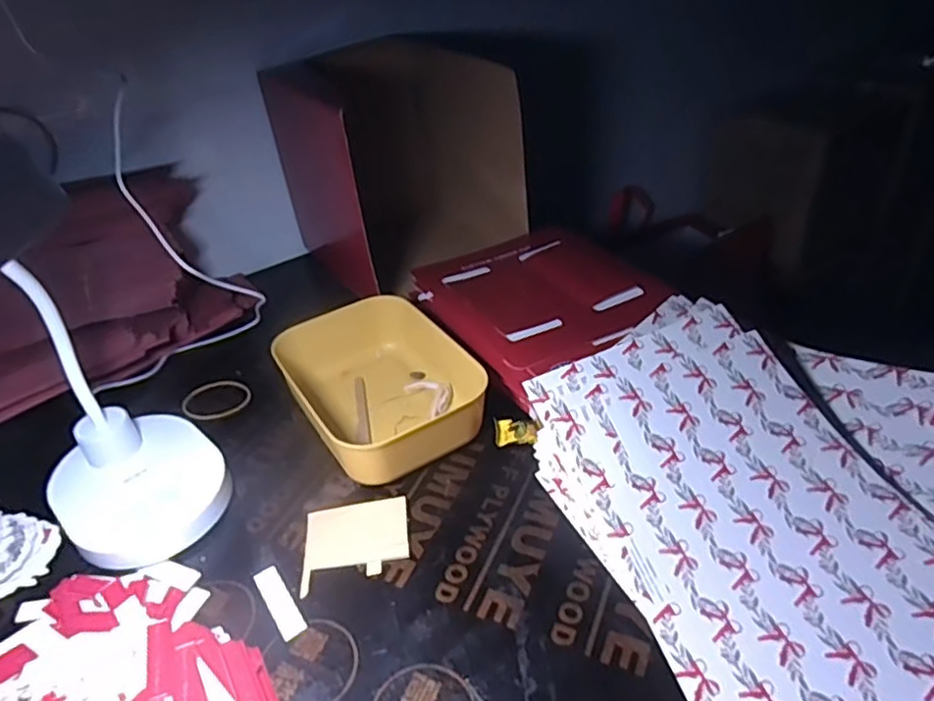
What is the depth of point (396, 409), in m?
0.551
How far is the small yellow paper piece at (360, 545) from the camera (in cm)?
47.9
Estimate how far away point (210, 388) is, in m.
0.632
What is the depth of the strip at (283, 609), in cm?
44.3
